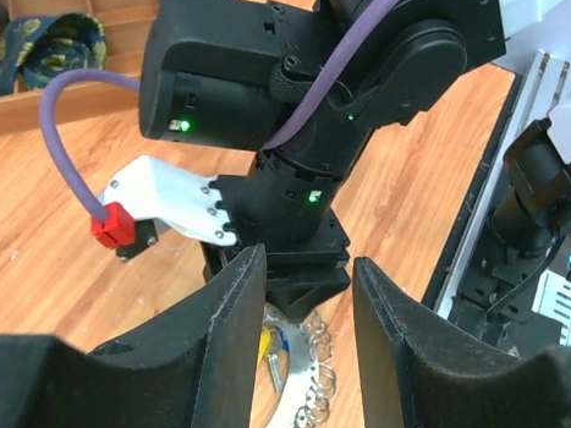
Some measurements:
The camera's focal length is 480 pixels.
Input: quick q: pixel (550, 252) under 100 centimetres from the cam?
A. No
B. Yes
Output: B
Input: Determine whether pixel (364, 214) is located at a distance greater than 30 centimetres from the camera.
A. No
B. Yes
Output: B
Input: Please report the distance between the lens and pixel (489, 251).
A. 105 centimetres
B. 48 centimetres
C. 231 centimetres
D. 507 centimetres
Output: B
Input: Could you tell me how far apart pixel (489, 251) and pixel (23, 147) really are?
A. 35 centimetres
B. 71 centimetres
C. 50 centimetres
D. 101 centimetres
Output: C
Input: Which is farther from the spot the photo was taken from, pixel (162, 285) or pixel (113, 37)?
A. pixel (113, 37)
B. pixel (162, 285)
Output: A
